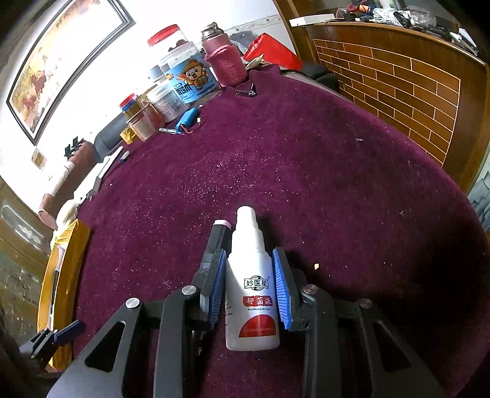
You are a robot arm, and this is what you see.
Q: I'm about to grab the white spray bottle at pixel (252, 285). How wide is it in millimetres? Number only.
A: 27
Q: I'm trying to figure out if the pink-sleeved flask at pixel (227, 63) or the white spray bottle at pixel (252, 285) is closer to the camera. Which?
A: white spray bottle
